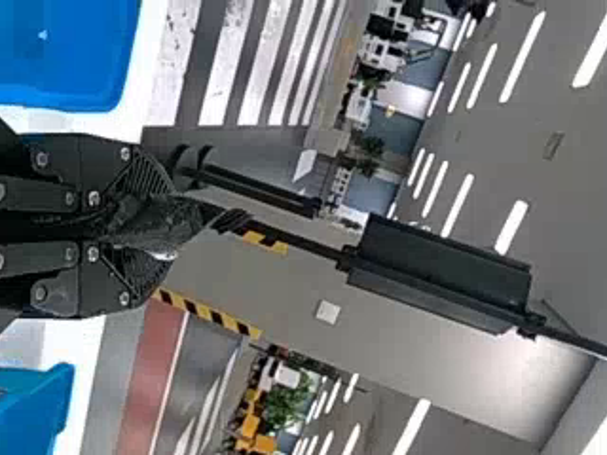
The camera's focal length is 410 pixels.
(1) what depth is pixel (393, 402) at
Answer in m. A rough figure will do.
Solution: 5.6 metres
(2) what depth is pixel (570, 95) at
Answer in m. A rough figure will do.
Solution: 3.7 metres
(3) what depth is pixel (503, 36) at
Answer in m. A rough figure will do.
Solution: 6.9 metres
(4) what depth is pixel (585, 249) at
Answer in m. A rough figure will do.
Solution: 2.7 metres
